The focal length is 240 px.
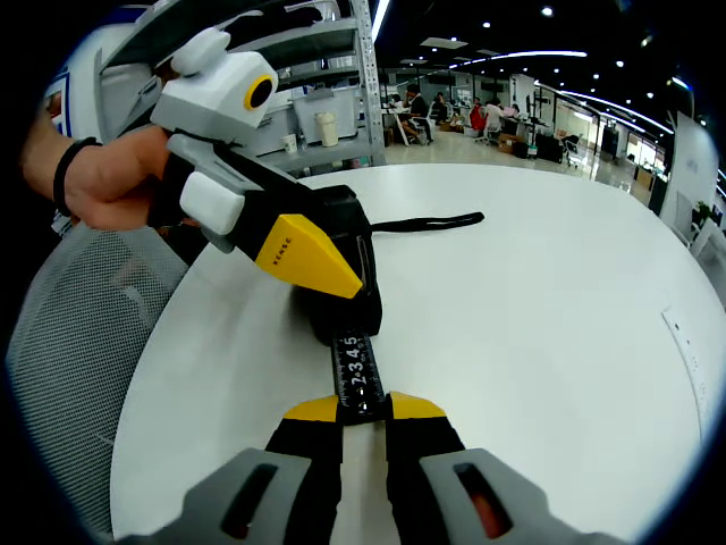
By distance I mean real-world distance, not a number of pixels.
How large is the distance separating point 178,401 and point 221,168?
0.553 feet

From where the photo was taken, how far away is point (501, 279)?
18.9 centimetres

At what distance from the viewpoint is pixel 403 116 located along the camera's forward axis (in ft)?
11.68

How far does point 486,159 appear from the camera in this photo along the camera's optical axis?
3.10m

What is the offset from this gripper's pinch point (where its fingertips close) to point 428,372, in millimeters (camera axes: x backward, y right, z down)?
(-12, 33, -4)

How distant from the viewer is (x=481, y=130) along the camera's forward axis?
392.1 centimetres

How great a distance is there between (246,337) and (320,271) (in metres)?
0.11

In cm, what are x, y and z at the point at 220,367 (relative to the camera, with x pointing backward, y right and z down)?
(-14.9, -11.2, 6.6)

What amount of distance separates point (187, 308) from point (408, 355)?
222mm

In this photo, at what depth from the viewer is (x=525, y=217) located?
268mm

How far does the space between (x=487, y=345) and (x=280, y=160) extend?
1.01m

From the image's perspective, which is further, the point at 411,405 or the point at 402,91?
the point at 402,91

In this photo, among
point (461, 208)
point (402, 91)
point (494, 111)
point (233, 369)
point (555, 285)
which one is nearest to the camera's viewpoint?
point (233, 369)

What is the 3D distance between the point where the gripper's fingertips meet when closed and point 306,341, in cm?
6.4

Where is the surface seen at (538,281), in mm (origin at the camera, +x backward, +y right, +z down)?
(-182, 158, 1)

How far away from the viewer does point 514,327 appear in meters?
0.15

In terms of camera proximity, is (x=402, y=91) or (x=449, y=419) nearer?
(x=449, y=419)

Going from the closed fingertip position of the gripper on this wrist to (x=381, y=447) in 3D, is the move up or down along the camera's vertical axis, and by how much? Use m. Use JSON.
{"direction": "down", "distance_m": 0.028}

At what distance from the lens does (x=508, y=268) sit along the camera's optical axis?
0.20 meters

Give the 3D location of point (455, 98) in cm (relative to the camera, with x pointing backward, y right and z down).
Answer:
(-425.9, 210.9, -436.1)

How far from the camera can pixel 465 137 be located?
434.0 cm

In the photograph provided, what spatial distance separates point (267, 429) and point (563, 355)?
8.13 inches

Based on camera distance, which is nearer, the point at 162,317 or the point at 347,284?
the point at 347,284

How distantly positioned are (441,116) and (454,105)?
1.545ft

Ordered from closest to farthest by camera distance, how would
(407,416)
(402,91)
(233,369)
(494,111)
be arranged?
(407,416) < (233,369) < (494,111) < (402,91)

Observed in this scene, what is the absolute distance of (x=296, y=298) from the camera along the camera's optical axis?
0.647 ft

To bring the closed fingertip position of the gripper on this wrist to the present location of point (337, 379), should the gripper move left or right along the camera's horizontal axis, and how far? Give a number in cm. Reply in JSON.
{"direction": "left", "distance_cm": 2.0}
